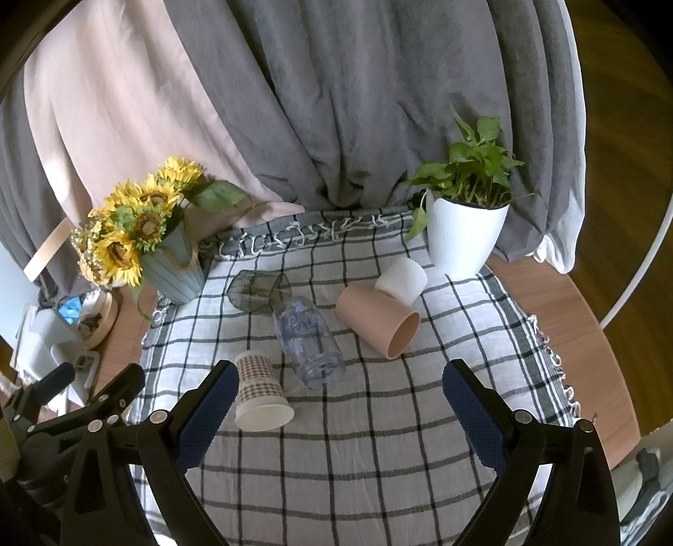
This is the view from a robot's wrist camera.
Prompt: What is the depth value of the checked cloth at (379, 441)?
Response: 28.3 cm

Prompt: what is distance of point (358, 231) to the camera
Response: 59.2 cm

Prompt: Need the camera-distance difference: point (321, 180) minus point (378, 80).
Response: 19.4 cm

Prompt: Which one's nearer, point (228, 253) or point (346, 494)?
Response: point (346, 494)

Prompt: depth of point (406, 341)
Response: 37.9 cm

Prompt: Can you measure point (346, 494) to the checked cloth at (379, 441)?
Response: 8.5 cm

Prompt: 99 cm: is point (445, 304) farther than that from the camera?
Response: no

